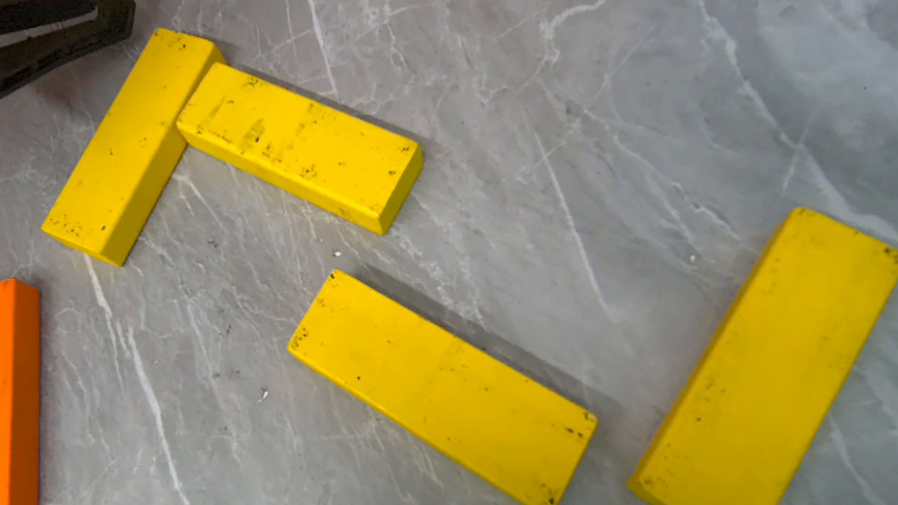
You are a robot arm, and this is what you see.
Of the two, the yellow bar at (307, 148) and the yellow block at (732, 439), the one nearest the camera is the yellow block.
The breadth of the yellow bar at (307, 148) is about 32 mm.
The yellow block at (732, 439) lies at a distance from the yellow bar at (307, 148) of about 154 mm.
